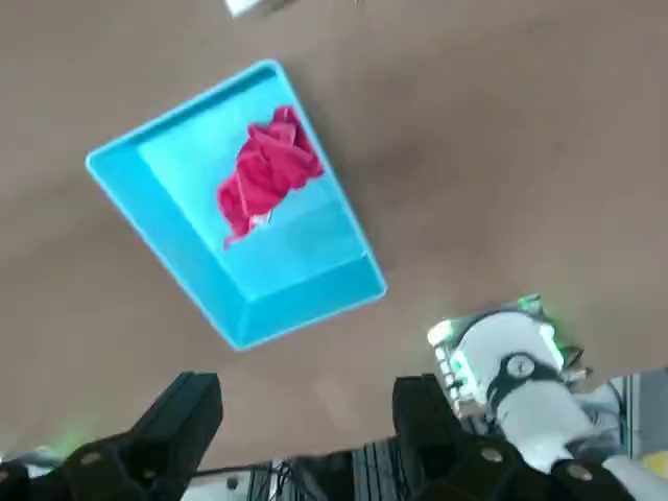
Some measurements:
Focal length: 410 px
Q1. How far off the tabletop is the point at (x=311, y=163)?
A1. around 3.1 centimetres

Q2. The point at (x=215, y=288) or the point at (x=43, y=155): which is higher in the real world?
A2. the point at (x=215, y=288)

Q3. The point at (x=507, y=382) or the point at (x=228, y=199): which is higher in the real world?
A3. the point at (x=507, y=382)

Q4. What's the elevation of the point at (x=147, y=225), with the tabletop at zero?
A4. around 8.8 centimetres

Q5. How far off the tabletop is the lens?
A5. around 54.2 centimetres

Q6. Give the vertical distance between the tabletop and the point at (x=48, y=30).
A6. around 0.0 centimetres

